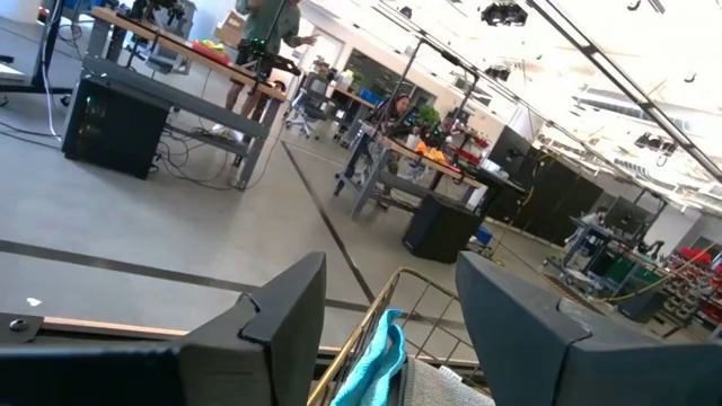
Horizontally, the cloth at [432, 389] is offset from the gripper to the right.
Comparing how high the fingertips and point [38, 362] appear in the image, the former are higher.
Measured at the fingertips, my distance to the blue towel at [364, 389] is 0.135 meters.
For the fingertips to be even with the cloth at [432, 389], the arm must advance 0.101 meters.
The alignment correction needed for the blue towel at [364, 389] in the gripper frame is 0.010 meters left and 0.117 meters down.
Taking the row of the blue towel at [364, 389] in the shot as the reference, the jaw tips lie above it.
